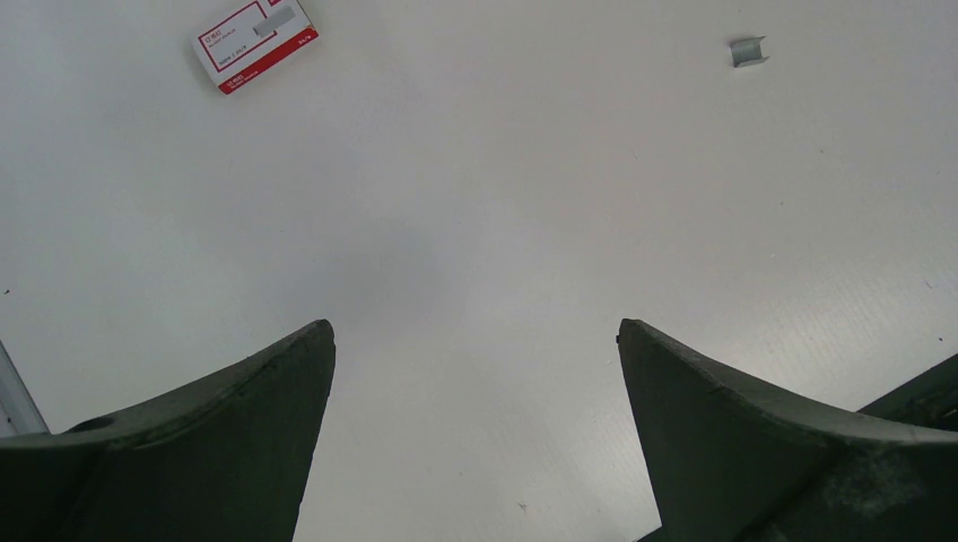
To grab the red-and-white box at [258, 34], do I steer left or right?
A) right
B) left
B
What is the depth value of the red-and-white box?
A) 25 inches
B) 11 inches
B
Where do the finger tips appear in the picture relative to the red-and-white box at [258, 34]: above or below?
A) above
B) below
B
